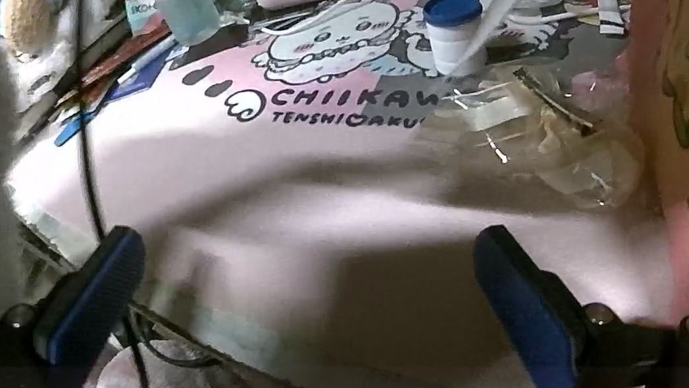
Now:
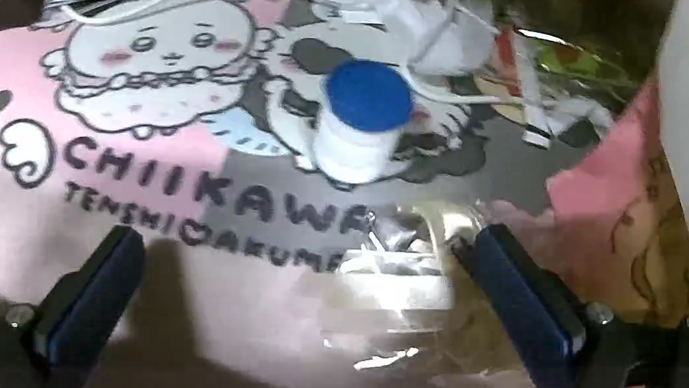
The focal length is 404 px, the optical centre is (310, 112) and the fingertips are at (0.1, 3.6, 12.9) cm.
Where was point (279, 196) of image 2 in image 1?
[413, 93]
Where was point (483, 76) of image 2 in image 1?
[570, 1]
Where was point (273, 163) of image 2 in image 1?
[410, 77]
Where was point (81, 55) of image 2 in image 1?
[280, 51]
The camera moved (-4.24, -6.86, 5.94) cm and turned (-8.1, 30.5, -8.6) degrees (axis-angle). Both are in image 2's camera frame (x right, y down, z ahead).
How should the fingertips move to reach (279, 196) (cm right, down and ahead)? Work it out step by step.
In image 1: (413, 93)
Lens distortion: small
Without the rotation = (413, 93) rotated by (8.1, -30.5, 8.6) degrees = (199, 33)
Parallax in y = 33 - 196 = -163 px
Pixels from centre = 33 - 112 = -79 px
Depth = (focal length × move down - pixels from centre × move ahead) / parallax = (404 × (-6.86) - (-79) × 5.94) / (-163) = (-2771.44 - (-469.26)) / (-163) = -2302.18 / (-163) = 14.1 cm
Right of the camera = (x - centre x) × depth / focal length = (279 - 310) × 14.1 / 404 = -1.1 cm
Down from the camera = (y - centre y) × depth / focal length = (196 - 112) × 14.1 / 404 = 2.9 cm
From the fingertips = (right, down, depth) - fingertips = (-1.1, 2.9, 14.1) - (0.1, 3.6, 12.9) = (-1.2, -0.7, 1.2) cm
Would closing now pinch that exact spot? maybe
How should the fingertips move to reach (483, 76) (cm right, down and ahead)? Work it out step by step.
In image 1: (570, 1)
Lens distortion: too large to triangulate
Estimated depth ≈ 19.7 cm
Right of the camera ≈ 9.0 cm
Down from the camera ≈ -1.9 cm
From the fingertips = (right, down, depth) - fingertips = (9.0, -1.9, 19.7) - (0.1, 3.6, 12.9) = (8.9, -5.5, 6.8) cm
Would closing now pinch that exact spot? no
